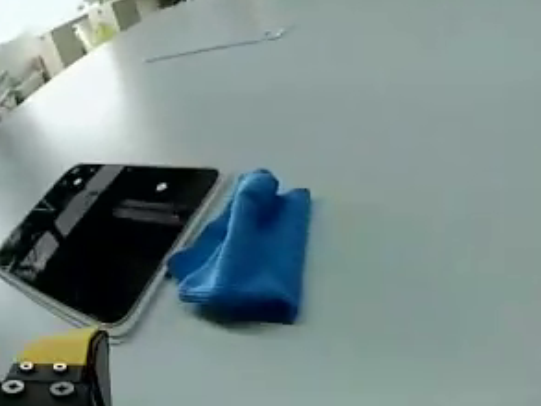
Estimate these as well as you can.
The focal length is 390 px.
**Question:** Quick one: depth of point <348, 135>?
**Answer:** 0.295 meters.

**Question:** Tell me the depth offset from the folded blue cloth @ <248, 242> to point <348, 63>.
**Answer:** 0.176 meters.

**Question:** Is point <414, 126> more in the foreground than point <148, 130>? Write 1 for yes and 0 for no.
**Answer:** 1

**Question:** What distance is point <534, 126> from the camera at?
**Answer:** 0.244 meters.

